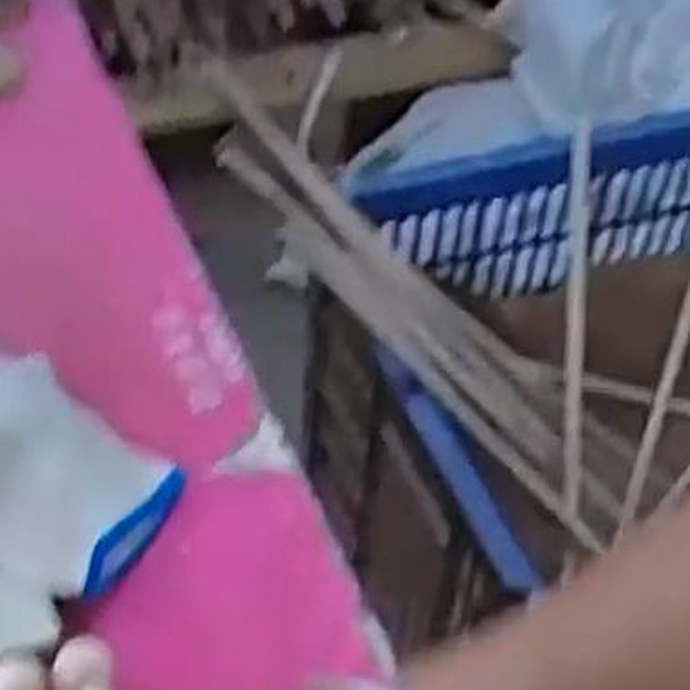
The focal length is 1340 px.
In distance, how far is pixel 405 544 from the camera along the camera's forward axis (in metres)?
1.080

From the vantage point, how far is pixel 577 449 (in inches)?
44.11

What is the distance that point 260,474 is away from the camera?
50.8 cm

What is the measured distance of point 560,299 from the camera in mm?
1157

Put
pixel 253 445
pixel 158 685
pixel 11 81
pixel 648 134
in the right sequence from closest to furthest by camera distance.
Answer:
pixel 158 685 → pixel 253 445 → pixel 11 81 → pixel 648 134

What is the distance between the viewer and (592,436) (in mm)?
1138

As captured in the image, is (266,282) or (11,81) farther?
(266,282)

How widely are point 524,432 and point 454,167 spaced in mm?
214

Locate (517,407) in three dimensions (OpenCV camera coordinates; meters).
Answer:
(0.137, 0.050, 1.073)

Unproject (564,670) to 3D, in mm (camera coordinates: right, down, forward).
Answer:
(55, 82, 333)

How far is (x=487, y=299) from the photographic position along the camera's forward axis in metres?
1.112

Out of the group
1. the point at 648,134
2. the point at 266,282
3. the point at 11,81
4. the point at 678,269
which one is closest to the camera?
the point at 11,81

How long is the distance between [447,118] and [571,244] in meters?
0.355

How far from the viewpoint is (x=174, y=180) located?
1.502 meters

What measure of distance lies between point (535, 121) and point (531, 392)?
0.602m

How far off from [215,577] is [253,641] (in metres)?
0.034

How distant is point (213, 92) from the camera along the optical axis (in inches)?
59.27

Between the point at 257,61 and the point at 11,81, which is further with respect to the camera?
the point at 257,61

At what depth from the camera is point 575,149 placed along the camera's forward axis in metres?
1.062

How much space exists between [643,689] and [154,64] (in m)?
1.271

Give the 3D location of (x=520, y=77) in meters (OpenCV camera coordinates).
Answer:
(0.196, -0.298, 1.554)

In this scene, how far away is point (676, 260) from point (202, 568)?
83.1 centimetres

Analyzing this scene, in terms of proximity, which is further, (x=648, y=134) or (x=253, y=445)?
(x=648, y=134)
